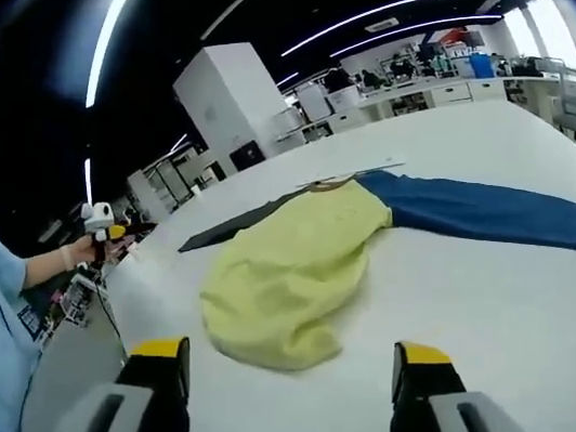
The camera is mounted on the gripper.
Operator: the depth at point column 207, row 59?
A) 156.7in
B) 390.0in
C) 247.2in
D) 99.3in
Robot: D
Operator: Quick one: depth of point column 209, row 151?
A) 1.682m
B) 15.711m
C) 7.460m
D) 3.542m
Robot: D
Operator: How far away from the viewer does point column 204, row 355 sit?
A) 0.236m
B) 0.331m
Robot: A
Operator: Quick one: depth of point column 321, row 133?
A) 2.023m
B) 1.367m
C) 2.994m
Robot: C
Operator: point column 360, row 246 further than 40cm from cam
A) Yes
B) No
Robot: B
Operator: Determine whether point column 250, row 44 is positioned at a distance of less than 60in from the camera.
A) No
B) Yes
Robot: A
